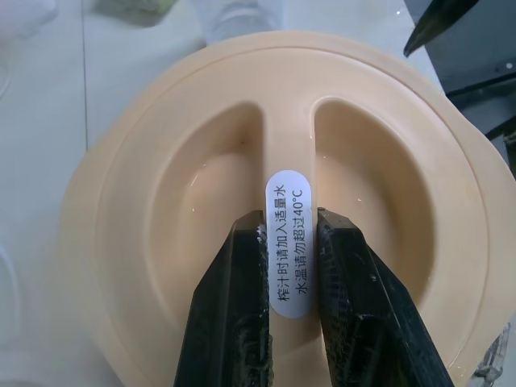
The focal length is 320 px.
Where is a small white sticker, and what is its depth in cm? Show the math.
Position in the image: (287, 191)
Opposite edges: (287, 170), (293, 317)
Size in pixels = sqrt((293 - 287)**2 + (317 - 170)**2) = 147 px
Real size ~ 4.2 cm
Distance from the camera = focal length * real size / size in pixels = 320 * 4.2 / 147 = 9.1 cm
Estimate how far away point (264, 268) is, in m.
0.069
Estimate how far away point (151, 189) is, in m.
0.103
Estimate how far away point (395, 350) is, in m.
0.057
